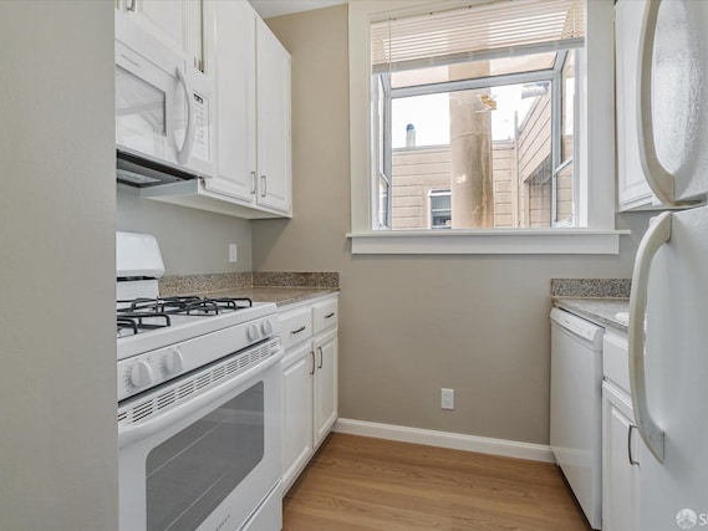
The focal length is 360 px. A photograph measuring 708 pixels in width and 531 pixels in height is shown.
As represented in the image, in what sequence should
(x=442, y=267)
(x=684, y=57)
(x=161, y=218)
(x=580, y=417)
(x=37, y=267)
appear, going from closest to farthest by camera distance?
1. (x=37, y=267)
2. (x=684, y=57)
3. (x=580, y=417)
4. (x=161, y=218)
5. (x=442, y=267)

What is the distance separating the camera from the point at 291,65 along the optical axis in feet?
7.87

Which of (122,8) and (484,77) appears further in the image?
(484,77)

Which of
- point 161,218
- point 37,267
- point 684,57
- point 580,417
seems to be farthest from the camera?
point 161,218

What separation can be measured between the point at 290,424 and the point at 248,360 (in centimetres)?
57

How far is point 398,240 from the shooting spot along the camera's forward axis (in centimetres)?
222

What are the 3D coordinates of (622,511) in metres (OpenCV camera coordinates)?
(0.89, 0.82, 1.16)

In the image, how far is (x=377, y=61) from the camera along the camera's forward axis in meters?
2.31

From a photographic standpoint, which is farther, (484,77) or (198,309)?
(484,77)

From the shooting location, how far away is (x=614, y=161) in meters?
1.91

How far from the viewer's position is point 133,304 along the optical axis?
1.28 meters

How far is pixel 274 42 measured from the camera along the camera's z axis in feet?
7.13

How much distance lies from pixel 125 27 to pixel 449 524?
218 centimetres

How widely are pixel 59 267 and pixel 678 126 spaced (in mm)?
943

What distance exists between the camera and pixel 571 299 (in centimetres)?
190

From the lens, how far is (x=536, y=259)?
2.03 metres

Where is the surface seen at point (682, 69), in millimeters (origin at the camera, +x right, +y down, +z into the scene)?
(529, -316, 560)

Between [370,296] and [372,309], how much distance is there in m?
0.08

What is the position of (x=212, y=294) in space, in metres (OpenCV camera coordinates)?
(-0.80, 0.16, 2.02)

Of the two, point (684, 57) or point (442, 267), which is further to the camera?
point (442, 267)

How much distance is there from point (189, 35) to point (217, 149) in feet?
1.49

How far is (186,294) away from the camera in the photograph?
6.20 ft

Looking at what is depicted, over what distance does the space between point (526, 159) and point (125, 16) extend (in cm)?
216
